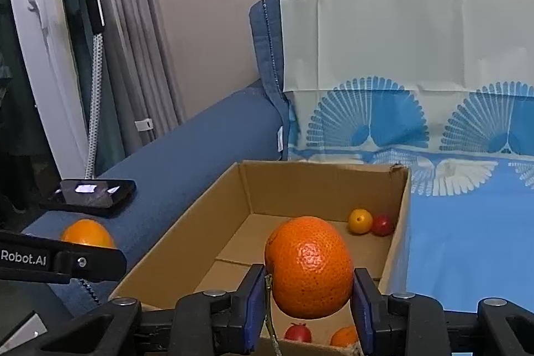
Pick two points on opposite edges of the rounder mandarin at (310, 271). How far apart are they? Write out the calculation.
Physical span ≈ 3.6 cm
Edge pixels: (298, 216), (321, 318)
Span in pixels = √((321 - 298)² + (318 - 216)²) = 105 px
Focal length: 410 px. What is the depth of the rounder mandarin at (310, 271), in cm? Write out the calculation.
Distance from the camera = focal length × physical span / span in pixels = 410 × 3.6 / 105 = 14.1 cm
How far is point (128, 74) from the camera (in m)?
0.991
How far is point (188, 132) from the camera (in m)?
0.772
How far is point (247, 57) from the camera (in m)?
1.167
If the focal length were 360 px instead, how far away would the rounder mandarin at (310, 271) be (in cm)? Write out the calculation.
Distance from the camera = focal length × physical span / span in pixels = 360 × 3.6 / 105 = 12.3 cm
